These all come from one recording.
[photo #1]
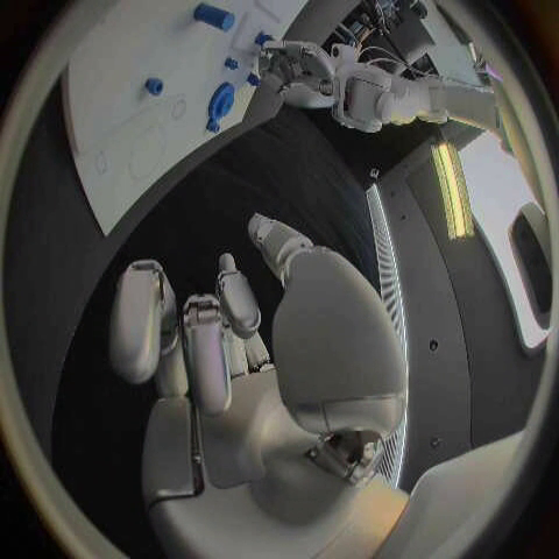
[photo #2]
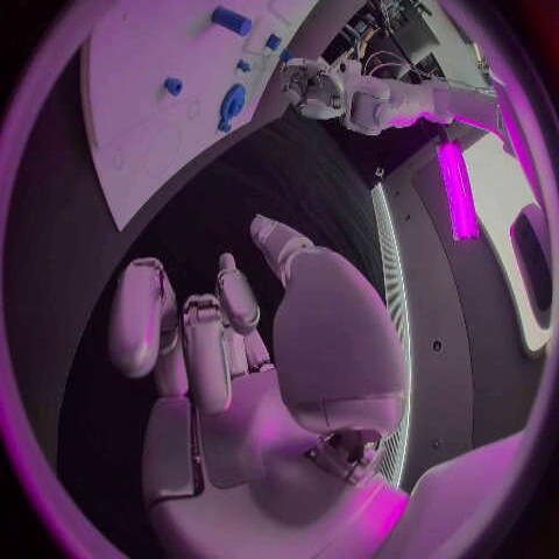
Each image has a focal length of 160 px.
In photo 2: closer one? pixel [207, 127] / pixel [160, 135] I'd say pixel [160, 135].
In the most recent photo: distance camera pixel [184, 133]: 6.6 in from the camera.
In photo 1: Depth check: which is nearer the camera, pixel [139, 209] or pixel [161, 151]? Looks like pixel [161, 151].
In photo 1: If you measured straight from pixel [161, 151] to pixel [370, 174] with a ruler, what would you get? 131.6 in or so.
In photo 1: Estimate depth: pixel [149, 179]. 6.8 in, roughly.
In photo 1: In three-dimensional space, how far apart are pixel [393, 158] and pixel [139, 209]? About 138.3 in, straight-line.
